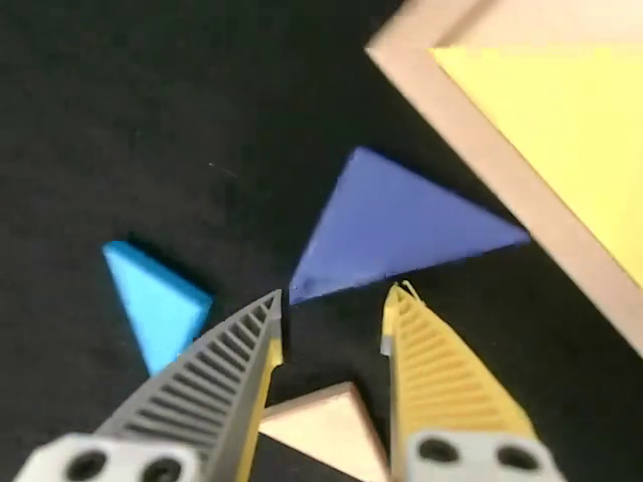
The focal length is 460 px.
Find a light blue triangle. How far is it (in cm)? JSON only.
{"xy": [156, 297], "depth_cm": 13.3}
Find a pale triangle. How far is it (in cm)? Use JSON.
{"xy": [322, 433], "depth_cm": 13.4}
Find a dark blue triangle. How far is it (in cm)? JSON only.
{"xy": [402, 226], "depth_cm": 12.3}
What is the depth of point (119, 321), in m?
0.15
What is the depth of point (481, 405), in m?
0.08
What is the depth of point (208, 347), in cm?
10.4
